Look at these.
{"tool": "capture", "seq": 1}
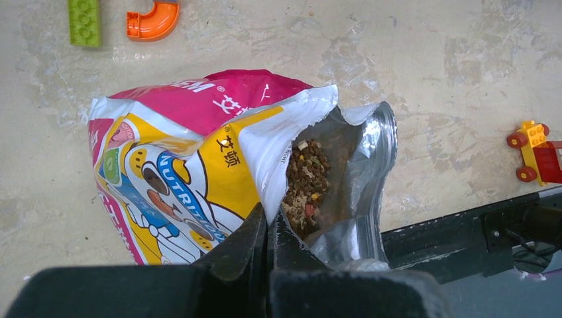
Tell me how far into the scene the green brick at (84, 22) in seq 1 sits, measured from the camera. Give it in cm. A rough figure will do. The camera is 35 cm from the green brick at (84, 22) in seq 1.
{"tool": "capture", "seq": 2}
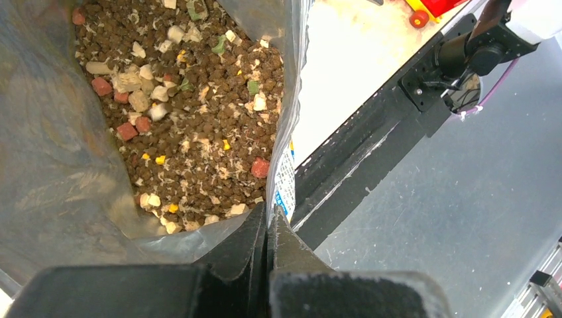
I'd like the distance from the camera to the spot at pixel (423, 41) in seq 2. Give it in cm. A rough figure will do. The camera is 49 cm from the spot at pixel (423, 41) in seq 2.
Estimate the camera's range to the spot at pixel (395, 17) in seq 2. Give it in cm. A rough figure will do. 47 cm from the camera.
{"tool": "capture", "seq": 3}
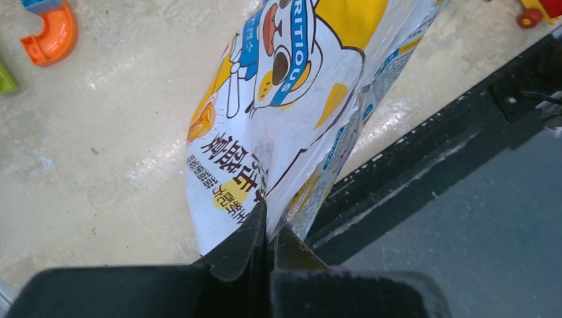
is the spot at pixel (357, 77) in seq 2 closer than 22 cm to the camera No
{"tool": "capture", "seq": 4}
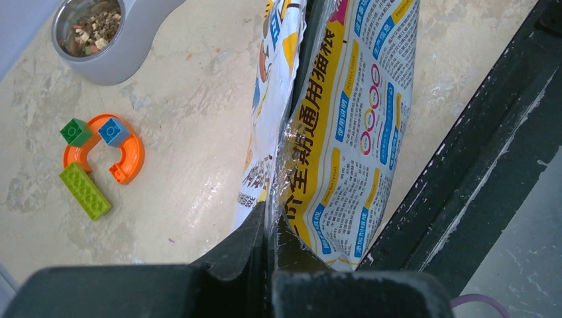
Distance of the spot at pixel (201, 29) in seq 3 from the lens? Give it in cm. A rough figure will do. The depth is 37 cm.
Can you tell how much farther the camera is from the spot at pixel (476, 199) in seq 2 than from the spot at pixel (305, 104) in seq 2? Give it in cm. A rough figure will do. 10 cm farther.
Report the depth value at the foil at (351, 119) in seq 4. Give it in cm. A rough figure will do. Maybe 20 cm.
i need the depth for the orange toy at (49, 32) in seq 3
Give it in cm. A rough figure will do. It's roughly 34 cm from the lens.
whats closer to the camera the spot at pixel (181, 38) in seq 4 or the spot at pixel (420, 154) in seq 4 The spot at pixel (420, 154) in seq 4 is closer to the camera.
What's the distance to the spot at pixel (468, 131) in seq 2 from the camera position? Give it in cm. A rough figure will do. It's roughly 51 cm from the lens.
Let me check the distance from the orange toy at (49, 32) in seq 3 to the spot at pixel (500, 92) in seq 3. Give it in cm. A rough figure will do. Somewhere around 62 cm.
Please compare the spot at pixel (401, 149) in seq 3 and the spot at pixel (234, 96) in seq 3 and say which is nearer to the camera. The spot at pixel (234, 96) in seq 3 is nearer the lens.
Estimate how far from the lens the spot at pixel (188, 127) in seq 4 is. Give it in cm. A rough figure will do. Around 44 cm.
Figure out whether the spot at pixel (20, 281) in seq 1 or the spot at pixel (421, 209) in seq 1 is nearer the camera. The spot at pixel (20, 281) in seq 1 is closest.
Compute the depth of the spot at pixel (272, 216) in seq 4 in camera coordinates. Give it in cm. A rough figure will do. 12 cm from the camera.
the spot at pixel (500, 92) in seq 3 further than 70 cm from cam No
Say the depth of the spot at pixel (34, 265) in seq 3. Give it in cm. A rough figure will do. It's roughly 39 cm from the lens.
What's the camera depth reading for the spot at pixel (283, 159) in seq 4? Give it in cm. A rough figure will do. It's 13 cm away.
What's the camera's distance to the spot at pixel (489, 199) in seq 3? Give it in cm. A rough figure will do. Roughly 46 cm.
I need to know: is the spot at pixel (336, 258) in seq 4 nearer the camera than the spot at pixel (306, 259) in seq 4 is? No
